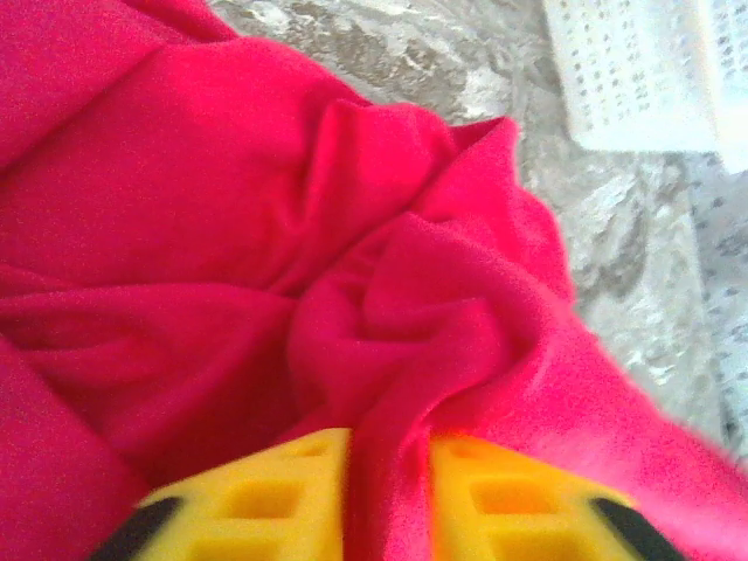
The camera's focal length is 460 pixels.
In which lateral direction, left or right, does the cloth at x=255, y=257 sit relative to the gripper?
Left
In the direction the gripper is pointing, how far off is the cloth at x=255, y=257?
7.4cm
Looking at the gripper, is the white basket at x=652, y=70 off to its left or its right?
Right
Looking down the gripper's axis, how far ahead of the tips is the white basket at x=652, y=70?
23.8cm
